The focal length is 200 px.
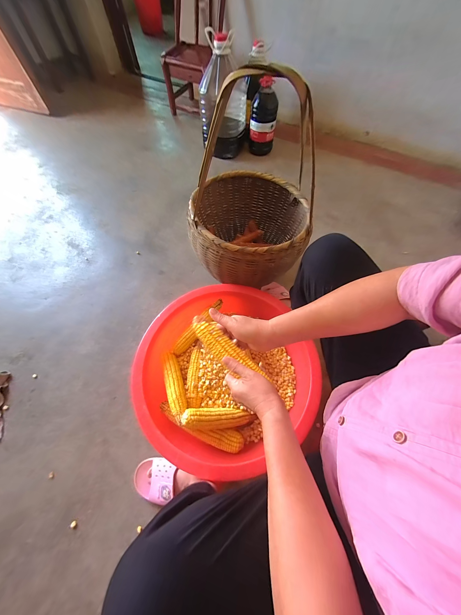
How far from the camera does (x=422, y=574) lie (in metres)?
0.150

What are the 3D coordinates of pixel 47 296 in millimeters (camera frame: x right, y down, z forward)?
(-752, -44, 832)

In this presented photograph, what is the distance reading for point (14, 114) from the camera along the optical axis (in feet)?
4.589

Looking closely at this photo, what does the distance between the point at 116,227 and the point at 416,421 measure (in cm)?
123.1

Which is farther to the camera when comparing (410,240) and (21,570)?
(410,240)

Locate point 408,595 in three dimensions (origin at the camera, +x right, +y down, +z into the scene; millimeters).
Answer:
(125, 202, 142)

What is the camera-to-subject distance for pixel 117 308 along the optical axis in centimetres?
80.6

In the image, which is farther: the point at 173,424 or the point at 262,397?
the point at 173,424

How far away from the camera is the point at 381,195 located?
1172 millimetres

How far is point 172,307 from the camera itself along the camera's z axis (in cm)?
65.3

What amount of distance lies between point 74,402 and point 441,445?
2.824ft

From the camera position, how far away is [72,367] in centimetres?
70.9

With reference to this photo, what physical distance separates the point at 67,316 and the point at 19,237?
548 mm

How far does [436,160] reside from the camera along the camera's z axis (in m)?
1.260

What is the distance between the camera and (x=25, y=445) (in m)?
0.601

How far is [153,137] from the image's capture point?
4.685 ft

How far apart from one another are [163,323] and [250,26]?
153.7cm

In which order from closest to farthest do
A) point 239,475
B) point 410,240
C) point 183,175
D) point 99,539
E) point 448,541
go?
point 448,541 → point 239,475 → point 99,539 → point 410,240 → point 183,175

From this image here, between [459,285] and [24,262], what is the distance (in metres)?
1.365

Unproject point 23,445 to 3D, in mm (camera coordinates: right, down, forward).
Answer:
(-615, 412, 602)

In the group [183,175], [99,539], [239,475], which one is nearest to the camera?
[239,475]

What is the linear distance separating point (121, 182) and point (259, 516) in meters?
1.431

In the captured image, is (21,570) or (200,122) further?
(200,122)
